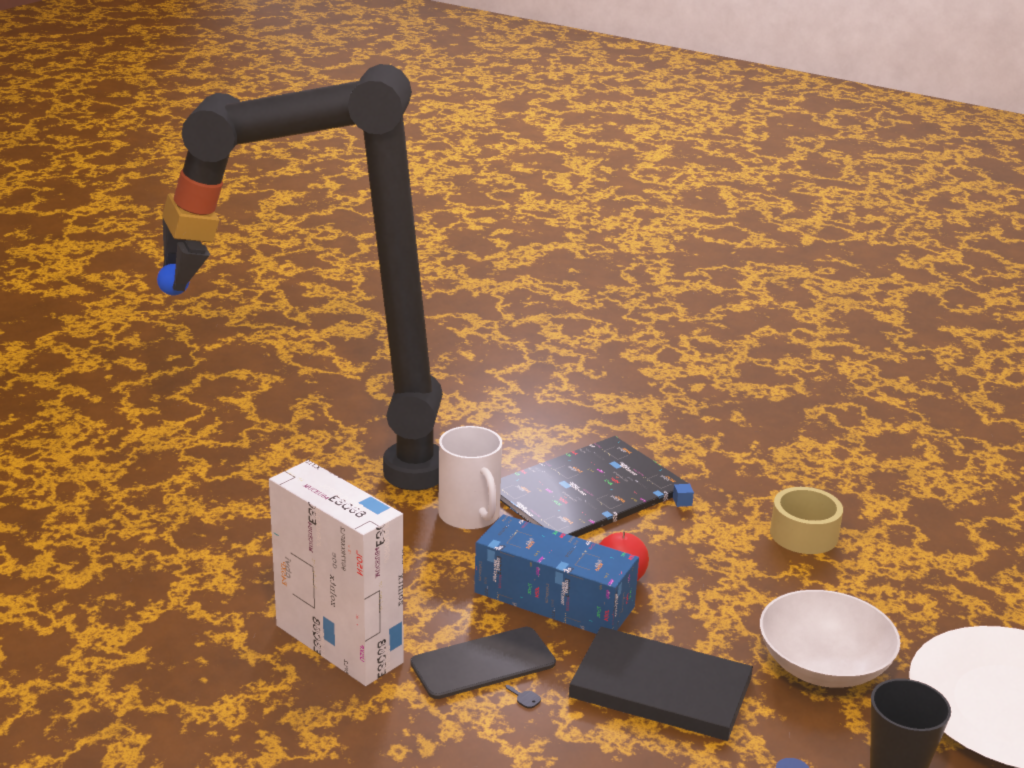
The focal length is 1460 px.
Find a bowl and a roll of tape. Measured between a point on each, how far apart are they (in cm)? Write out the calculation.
Bowl: pixel (829, 637), depth: about 179.0 cm
Roll of tape: pixel (806, 520), depth: about 194.1 cm
Difference across the image: about 12.9 cm
Depth difference = 194.1 - 179.0 = 15.1 cm
Total distance = sqrt(difference across the image^2 + depth difference^2) = sqrt(12.9^2 + 15.1^2) = 19.9 cm
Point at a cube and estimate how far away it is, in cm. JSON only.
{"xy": [683, 495], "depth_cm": 204.0}
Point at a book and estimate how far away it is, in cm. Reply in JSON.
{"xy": [588, 487], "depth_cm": 206.3}
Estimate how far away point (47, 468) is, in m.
2.080
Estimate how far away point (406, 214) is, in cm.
189.2
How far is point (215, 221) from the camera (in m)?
1.926
